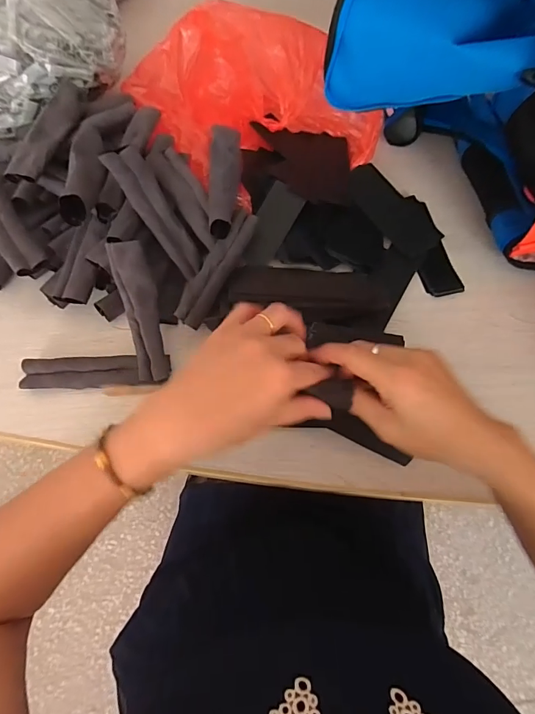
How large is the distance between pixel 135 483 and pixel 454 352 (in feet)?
1.257

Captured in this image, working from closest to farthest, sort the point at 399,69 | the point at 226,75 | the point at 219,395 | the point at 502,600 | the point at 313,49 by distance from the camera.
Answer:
the point at 219,395, the point at 399,69, the point at 313,49, the point at 226,75, the point at 502,600

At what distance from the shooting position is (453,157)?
57.9 cm

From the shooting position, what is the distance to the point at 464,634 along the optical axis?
1.039m

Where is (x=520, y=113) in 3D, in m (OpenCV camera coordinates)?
(0.276, -0.265, 0.424)

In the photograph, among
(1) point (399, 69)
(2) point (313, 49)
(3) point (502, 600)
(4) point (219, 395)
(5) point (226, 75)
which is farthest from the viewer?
(3) point (502, 600)

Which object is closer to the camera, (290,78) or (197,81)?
(290,78)

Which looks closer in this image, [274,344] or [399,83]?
[274,344]

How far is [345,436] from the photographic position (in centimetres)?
42.1

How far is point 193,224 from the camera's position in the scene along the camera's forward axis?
1.523 ft

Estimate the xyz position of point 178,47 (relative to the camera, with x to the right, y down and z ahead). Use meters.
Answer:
(-0.115, -0.400, 0.518)

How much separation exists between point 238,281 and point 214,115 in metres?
0.252

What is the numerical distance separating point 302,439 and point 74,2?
1.938 feet

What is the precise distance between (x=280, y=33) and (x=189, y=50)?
0.121m

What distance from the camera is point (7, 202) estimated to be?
0.454 metres

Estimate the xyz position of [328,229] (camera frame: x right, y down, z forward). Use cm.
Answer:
(7.8, -16.1, 50.1)

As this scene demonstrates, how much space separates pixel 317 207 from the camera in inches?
19.65

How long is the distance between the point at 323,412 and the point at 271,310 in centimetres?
8.9

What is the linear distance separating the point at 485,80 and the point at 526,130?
7.6 cm

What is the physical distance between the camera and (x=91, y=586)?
1.068m

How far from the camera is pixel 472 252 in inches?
20.08

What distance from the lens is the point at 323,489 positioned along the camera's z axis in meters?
0.418

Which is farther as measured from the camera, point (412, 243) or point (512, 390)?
point (412, 243)
